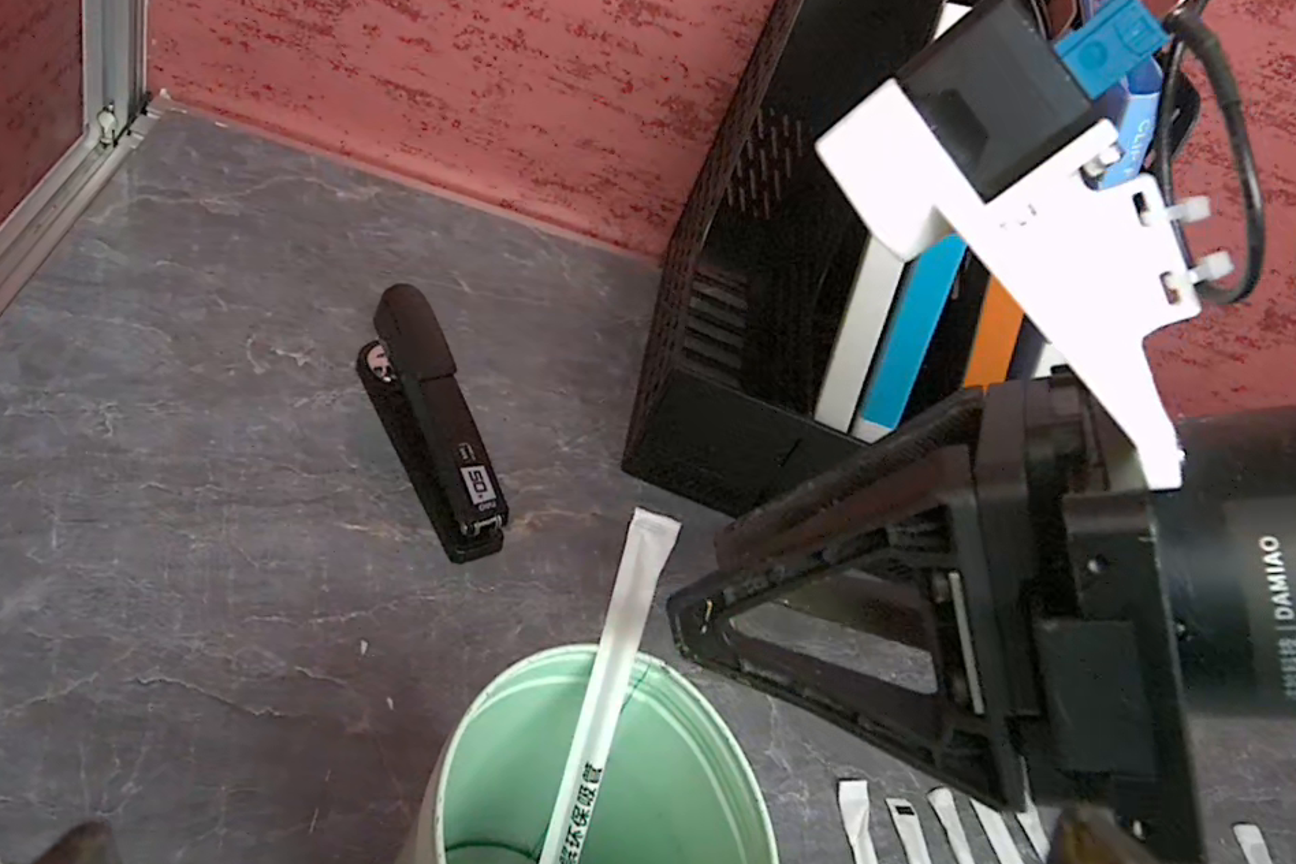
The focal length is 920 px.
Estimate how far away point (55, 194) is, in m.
0.637
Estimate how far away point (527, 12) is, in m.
0.665
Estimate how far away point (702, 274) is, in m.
0.747
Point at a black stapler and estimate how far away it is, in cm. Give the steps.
Pixel: (406, 365)
Edge pixels: (378, 300), (484, 556)
Apparent span = sqrt((484 - 378)^2 + (556 - 300)^2) = 277 px
Real span: about 14.7 cm
Distance from the camera = focal length * real span / apparent span = 920 * 14.7 / 277 = 48.8 cm
